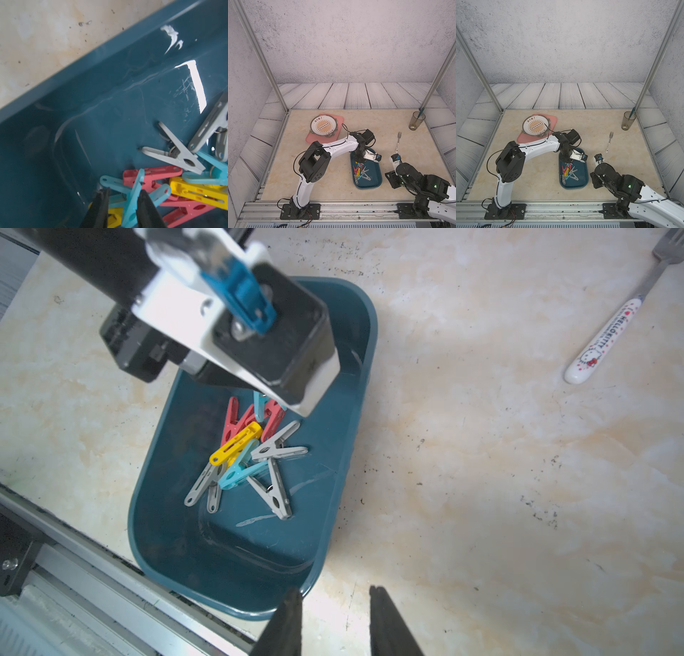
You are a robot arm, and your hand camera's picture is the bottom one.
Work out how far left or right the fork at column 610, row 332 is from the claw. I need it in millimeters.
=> 212 millimeters to the right, approximately.
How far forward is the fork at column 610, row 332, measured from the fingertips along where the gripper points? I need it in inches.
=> 5.7 inches forward.
